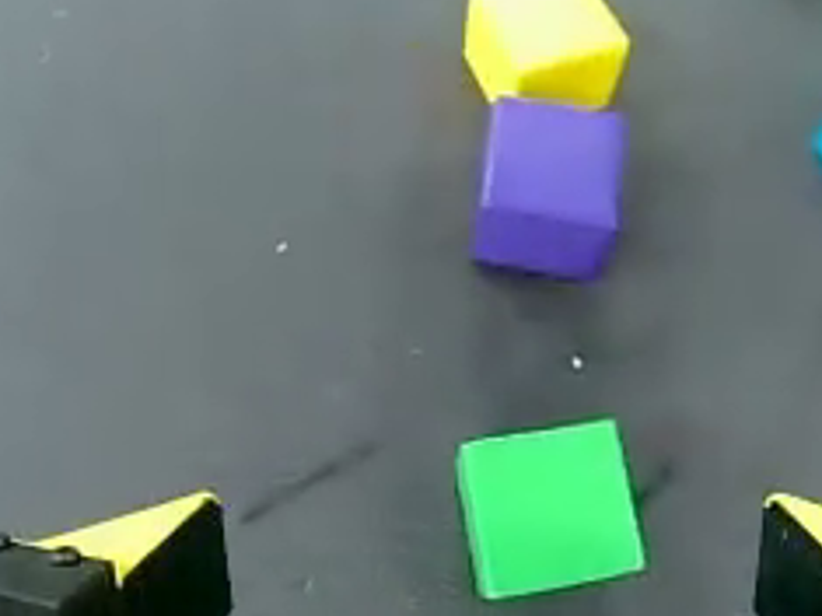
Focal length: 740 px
Along the image's vertical axis, the yellow cube located at x=547, y=36 is displaced from the purple cube located at x=547, y=218 in this direction: up.
Vertical direction in the photo, the purple cube located at x=547, y=218 to the green cube located at x=547, y=498: down.
To be in the horizontal centre of the wrist-camera image, the green cube located at x=547, y=498 would need to be nudged to the left.
